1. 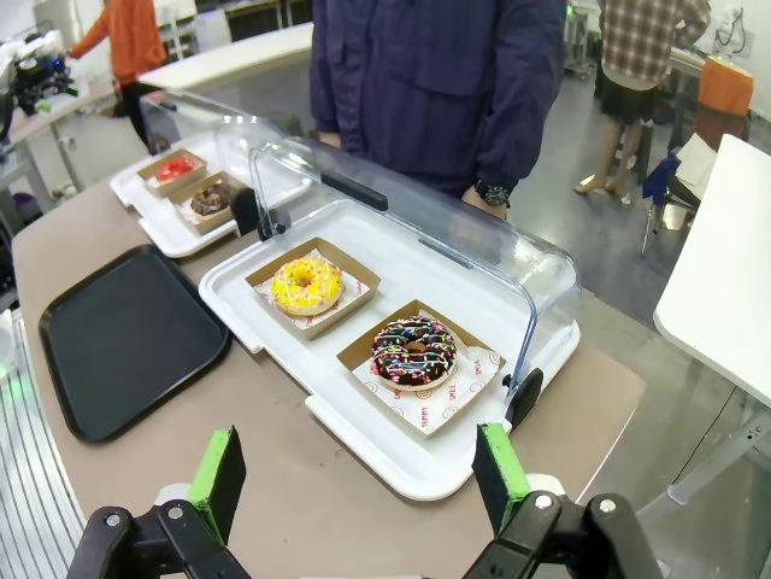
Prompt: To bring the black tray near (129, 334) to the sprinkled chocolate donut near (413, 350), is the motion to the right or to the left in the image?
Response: right

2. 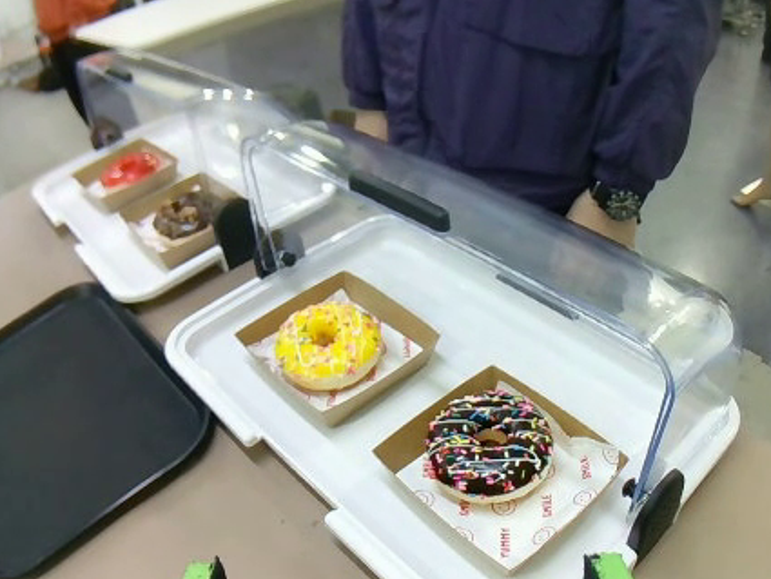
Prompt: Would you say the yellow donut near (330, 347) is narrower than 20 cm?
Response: yep

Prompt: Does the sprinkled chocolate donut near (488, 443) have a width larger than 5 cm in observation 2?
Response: yep

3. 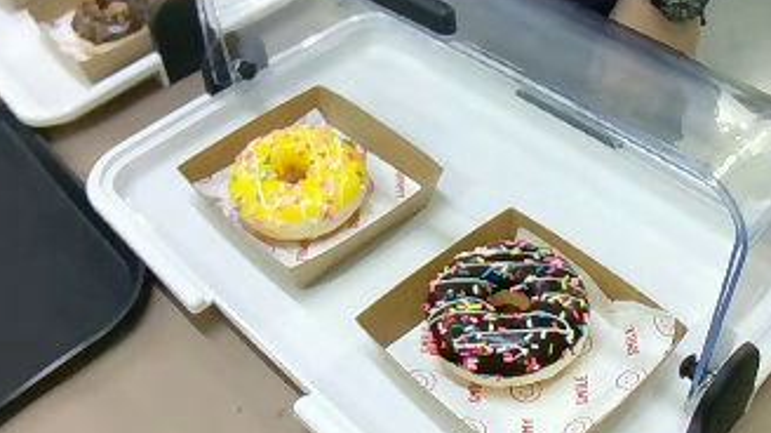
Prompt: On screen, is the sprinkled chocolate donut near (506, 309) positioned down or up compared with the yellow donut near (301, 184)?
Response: down

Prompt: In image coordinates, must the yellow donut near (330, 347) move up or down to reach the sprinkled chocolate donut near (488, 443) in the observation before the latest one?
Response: down

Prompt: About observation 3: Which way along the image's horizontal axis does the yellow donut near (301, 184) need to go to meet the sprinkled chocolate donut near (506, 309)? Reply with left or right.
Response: right

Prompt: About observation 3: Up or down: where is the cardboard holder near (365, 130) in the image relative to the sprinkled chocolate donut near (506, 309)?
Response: up

